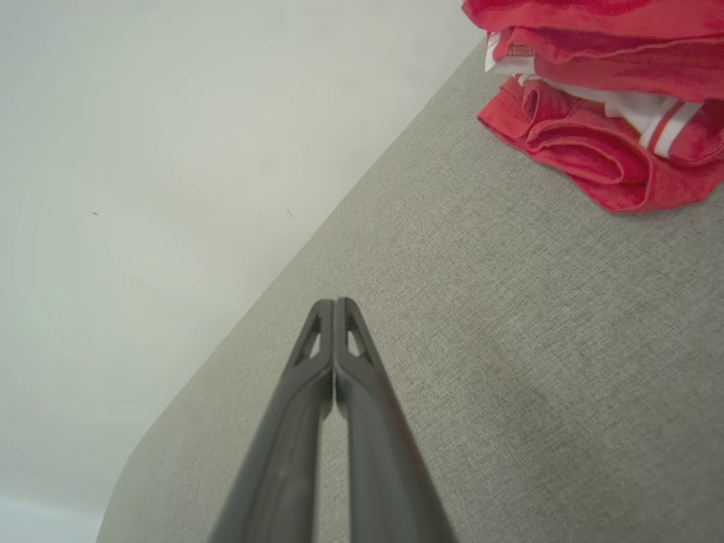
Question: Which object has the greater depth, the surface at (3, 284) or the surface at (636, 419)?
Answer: the surface at (3, 284)

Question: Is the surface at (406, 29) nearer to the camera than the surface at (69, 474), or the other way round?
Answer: the surface at (406, 29)

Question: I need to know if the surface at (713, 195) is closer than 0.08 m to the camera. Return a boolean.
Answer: false

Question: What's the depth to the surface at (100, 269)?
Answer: 0.608 m

